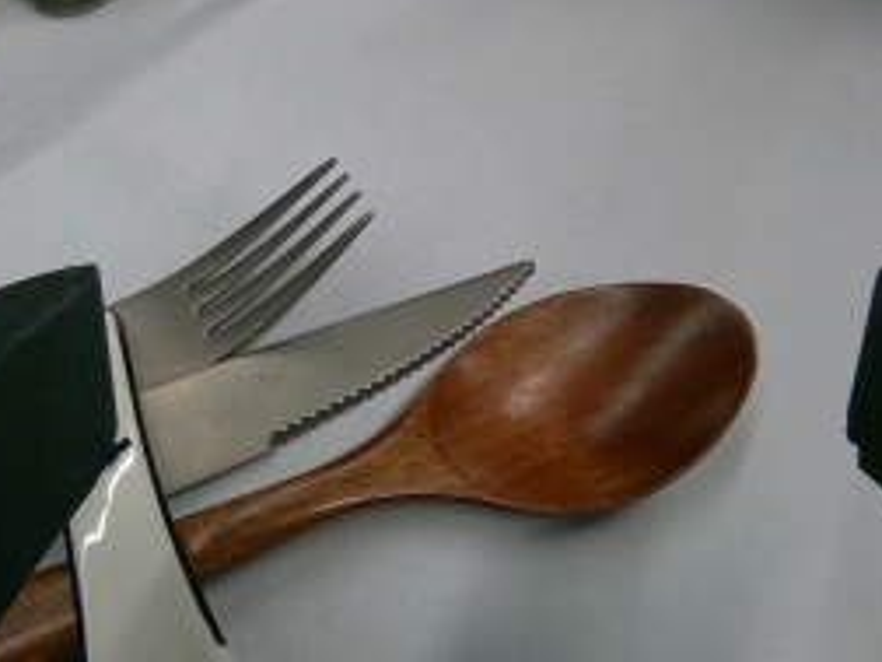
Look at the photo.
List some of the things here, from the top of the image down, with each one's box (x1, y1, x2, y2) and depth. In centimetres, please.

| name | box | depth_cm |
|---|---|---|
| silver table knife | [66, 263, 532, 662] | 10.6 |
| brown wooden spoon | [175, 284, 756, 581] | 14.1 |

